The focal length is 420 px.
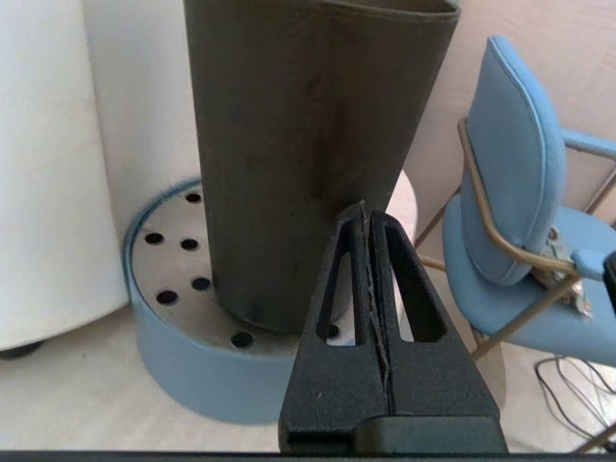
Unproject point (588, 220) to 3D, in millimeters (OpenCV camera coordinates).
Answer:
(746, -28, 1085)

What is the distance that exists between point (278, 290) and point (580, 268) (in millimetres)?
612

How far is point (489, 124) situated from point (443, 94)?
0.390 m

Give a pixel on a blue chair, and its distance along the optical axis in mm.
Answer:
[511, 212], 641 mm

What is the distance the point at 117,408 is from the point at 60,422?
0.077 ft

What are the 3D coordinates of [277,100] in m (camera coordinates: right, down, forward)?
(-0.008, -0.036, 0.116)

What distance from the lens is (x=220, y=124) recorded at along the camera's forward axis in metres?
0.131

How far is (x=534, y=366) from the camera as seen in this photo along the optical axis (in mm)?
1200

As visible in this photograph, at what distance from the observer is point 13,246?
0.162 meters

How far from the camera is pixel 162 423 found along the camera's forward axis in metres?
0.200

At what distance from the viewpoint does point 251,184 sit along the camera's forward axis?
0.451 feet

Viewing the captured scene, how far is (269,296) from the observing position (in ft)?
0.542

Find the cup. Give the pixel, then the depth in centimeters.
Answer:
(311, 147), 12.4 centimeters

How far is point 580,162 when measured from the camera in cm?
109.1

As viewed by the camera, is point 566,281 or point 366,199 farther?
point 566,281

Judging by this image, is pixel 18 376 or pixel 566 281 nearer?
pixel 18 376

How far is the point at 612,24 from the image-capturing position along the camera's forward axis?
92.9cm

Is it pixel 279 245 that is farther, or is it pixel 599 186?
pixel 599 186

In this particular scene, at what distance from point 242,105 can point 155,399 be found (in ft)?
0.518
